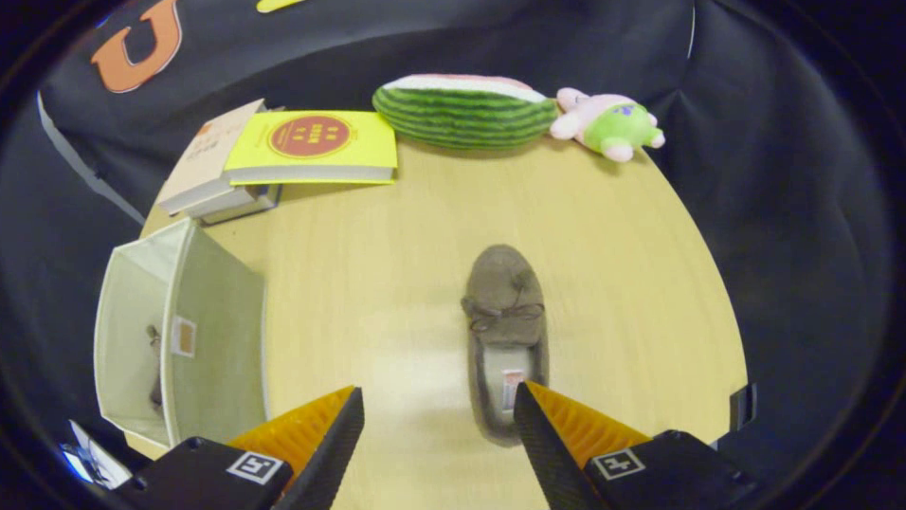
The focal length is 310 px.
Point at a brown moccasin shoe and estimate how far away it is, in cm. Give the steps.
Position in the image: (504, 336)
Edge pixels: (468, 348), (547, 340)
Size in the image = sqrt((547 - 468)^2 + (348 - 340)^2) = 79 px
True size: about 7.2 cm
Distance from the camera = focal length * true size / size in the image = 310 * 7.2 / 79 = 28.3 cm
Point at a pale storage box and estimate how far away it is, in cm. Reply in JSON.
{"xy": [185, 331], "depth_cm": 22.9}
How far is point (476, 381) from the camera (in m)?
0.258
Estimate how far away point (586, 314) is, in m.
0.342
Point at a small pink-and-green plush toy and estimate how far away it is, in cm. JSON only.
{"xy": [611, 124], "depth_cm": 38.5}
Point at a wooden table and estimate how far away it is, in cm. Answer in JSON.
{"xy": [389, 283], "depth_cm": 38.9}
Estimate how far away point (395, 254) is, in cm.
40.9
